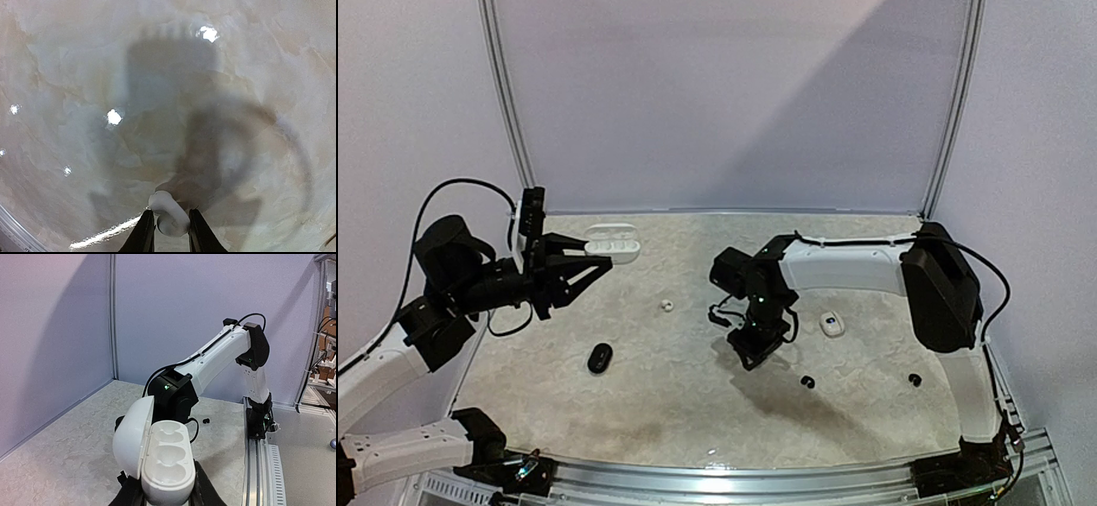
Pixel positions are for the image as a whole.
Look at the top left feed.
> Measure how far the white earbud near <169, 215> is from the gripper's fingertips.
Around 1.2 cm
